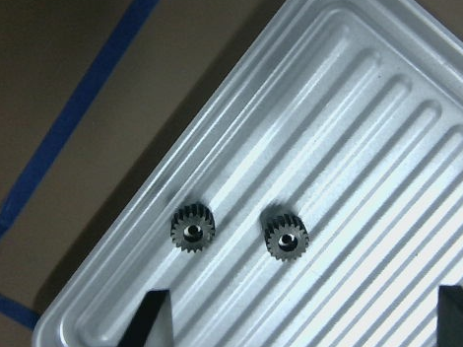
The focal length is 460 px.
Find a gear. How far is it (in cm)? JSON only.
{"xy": [192, 231], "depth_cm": 22.6}
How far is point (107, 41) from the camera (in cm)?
21.8
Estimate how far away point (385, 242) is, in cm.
24.0
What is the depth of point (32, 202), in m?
0.231
